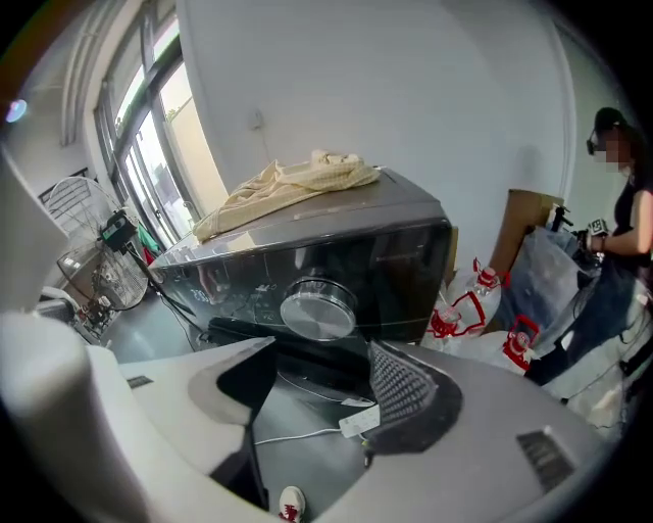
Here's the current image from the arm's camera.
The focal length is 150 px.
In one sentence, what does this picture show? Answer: A robot gripper's view of a dark appliance with a silver knob and a yellowish cloth on top, in a white-walled room with a person standing to the right.
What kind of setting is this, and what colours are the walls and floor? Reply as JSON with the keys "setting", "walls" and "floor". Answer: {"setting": "indoor room", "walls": "white", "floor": "grey"}
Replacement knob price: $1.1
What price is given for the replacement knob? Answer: $1.1
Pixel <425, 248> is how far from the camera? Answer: 8.8 centimetres
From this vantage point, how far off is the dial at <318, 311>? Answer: 11.0 centimetres
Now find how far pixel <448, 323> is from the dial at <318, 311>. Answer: 43.3 centimetres
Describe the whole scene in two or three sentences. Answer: A wide, fisheye view shows a dark, glossy appliance with a round silver knob on its front and a pale yellow cloth draped over its top, with white and black gripper parts in the foreground. On the right, a person in dark clothing stands near clear plastic bags and containers with red parts. On the left are tall windows, a fan-like wire cage and some cables.
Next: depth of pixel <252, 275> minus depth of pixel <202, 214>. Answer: -126.6 centimetres
